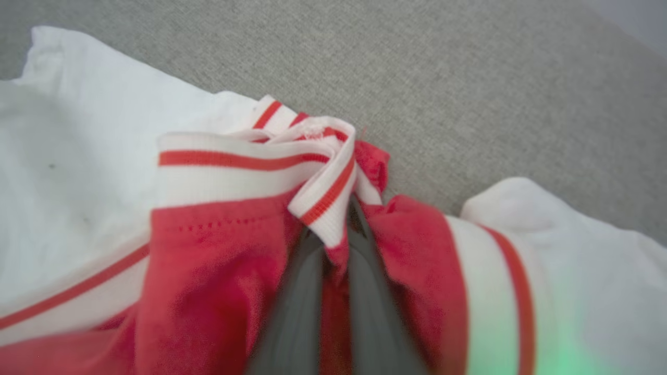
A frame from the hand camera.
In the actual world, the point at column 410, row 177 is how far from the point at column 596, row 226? roughly 7.9 centimeters
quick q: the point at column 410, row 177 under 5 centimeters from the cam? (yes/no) no
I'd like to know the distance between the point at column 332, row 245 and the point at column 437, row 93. roughly 8.8 centimeters
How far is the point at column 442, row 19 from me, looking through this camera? roughly 12.9 centimeters
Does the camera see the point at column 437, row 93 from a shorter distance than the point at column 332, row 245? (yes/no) no
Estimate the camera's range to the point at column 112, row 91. roughly 11.1 centimeters
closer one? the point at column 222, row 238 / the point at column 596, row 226 the point at column 222, row 238
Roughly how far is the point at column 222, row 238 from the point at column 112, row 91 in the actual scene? roughly 10.2 centimeters
